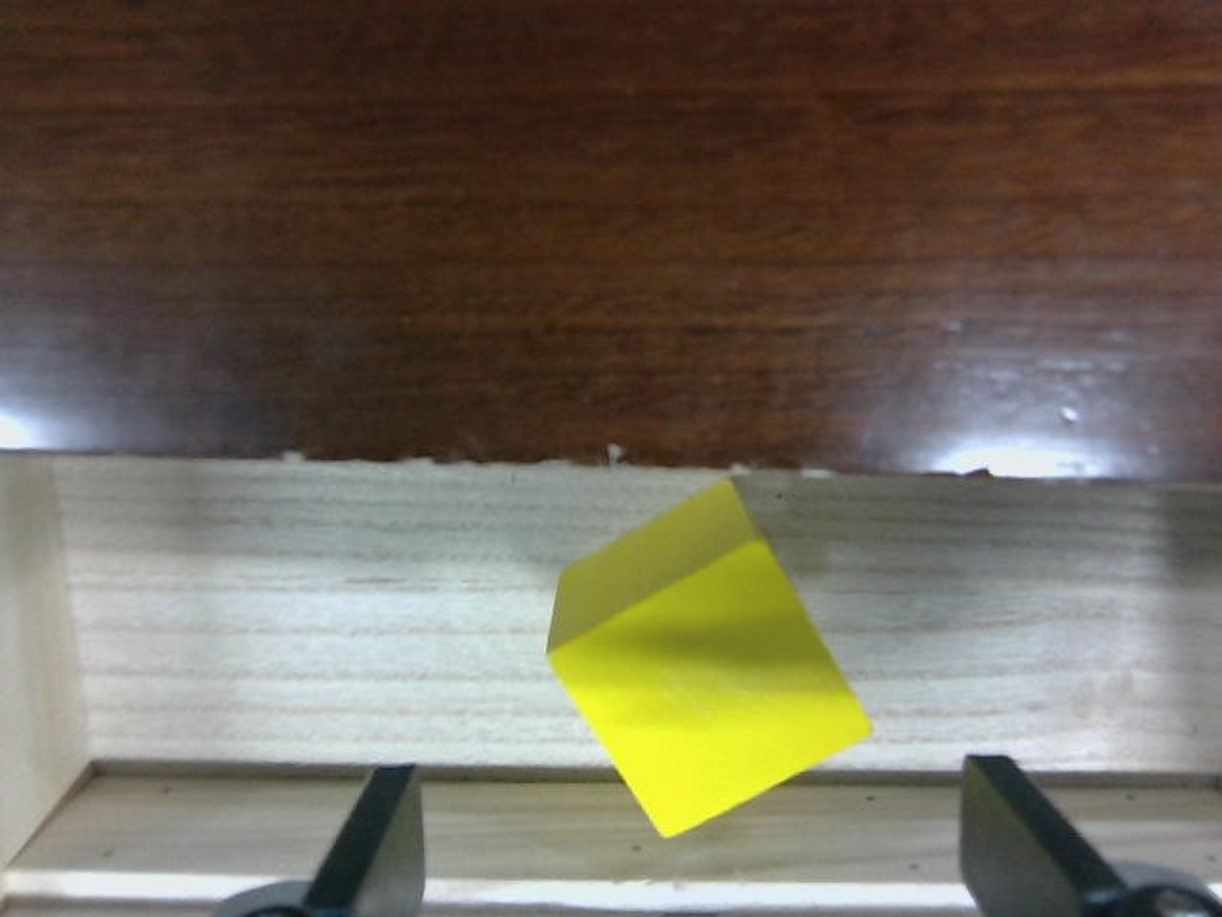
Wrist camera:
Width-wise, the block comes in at 5 cm.
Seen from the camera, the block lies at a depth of 18 cm.
